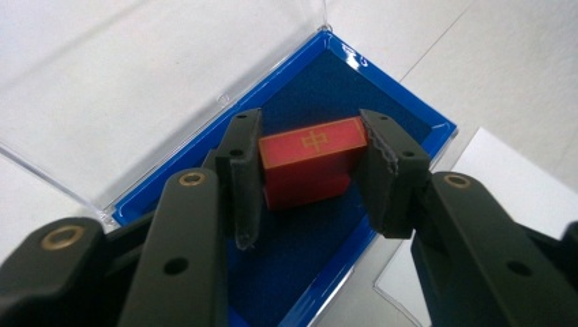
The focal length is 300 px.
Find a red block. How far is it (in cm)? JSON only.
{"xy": [310, 154], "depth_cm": 9.3}
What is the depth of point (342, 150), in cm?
9.5
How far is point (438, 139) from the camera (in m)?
0.138
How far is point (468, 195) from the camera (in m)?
0.071
